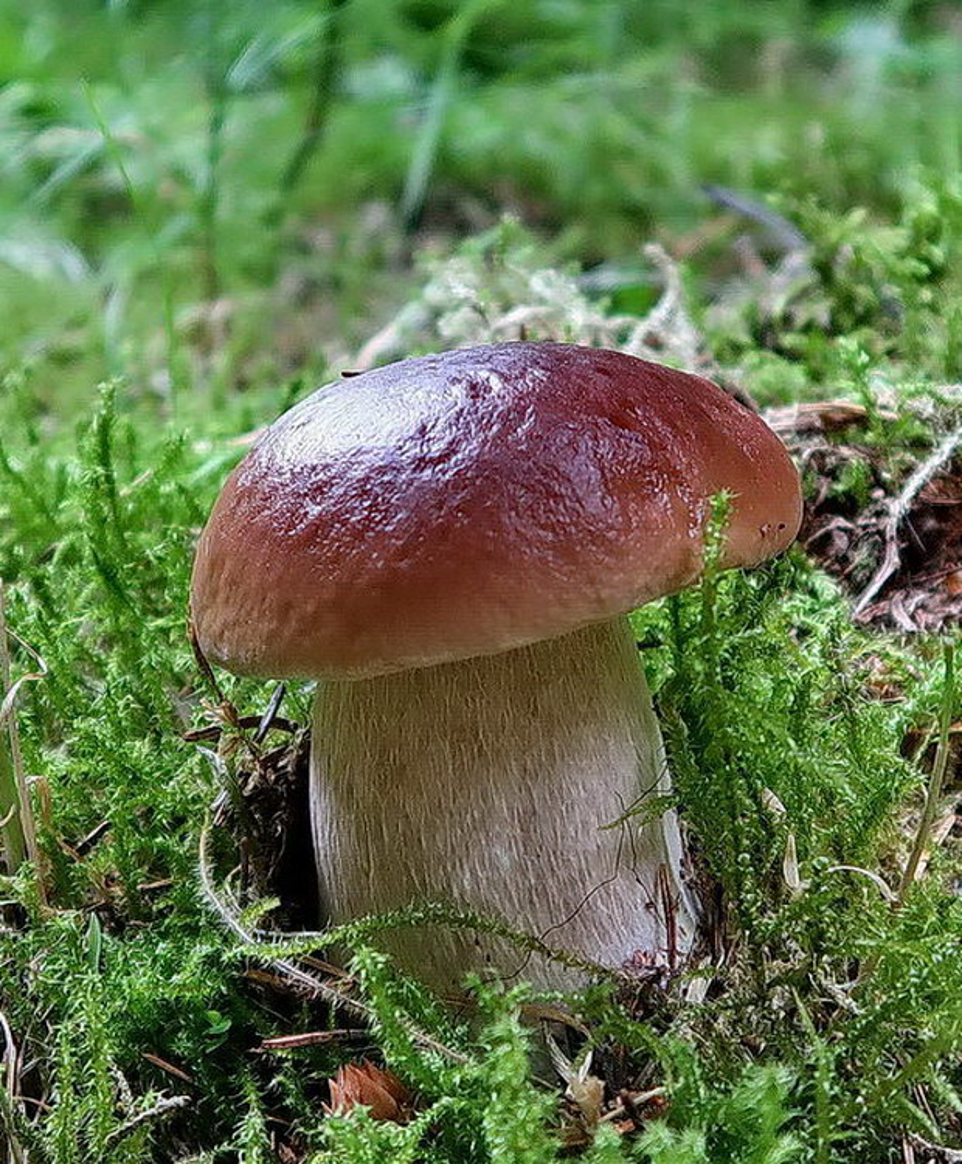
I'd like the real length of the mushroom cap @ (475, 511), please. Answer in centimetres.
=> 8.4 cm
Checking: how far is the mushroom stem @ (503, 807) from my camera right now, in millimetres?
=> 259 mm
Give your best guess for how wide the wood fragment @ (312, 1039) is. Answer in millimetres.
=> 2 mm
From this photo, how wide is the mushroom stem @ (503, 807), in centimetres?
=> 5.6 cm
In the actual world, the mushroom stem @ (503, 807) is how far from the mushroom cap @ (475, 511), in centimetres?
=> 5.4 cm
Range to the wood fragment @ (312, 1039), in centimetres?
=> 26.0 cm
